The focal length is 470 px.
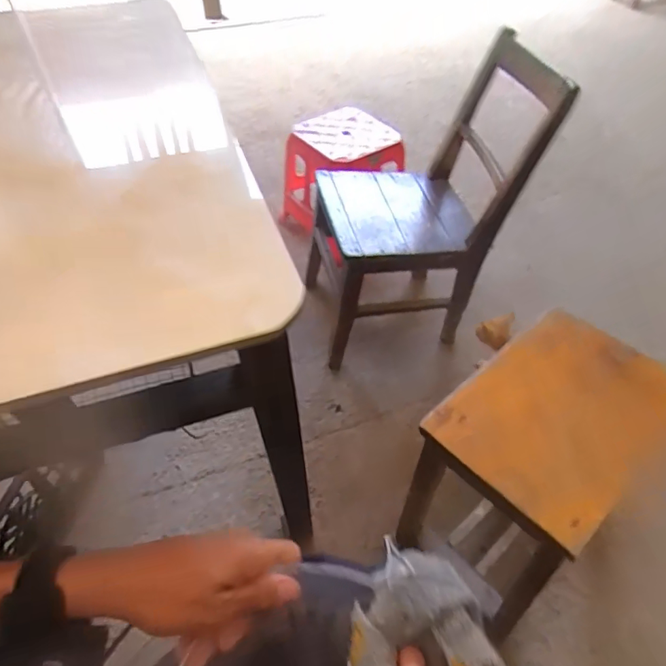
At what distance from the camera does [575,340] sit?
67.7cm

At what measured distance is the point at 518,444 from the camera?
0.60 meters

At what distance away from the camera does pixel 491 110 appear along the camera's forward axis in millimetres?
1759

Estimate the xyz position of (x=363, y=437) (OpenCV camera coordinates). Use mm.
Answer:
(67, 230, 1044)

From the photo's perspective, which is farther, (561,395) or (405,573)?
(561,395)

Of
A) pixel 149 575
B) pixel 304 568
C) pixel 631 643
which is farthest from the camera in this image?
pixel 631 643

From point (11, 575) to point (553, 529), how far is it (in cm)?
51.3

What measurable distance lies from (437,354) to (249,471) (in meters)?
0.56

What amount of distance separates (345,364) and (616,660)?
74.7cm

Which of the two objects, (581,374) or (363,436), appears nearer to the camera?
(581,374)

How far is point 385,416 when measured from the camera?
41.93 inches

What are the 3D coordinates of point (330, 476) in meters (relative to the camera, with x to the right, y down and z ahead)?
(-0.005, 0.301, 0.998)

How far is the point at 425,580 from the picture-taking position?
33.8 cm

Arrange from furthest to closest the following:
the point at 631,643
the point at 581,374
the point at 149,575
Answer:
1. the point at 631,643
2. the point at 581,374
3. the point at 149,575

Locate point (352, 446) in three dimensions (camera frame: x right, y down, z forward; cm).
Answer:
(4.2, 24.9, 103.5)

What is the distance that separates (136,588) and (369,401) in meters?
0.81

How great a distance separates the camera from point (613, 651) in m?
0.82

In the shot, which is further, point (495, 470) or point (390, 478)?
point (390, 478)

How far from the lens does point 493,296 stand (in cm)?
127.7

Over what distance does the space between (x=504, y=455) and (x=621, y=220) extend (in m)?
1.48

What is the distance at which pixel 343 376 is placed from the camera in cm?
113.7

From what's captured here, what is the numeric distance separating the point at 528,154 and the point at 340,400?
0.63 m

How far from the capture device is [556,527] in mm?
534
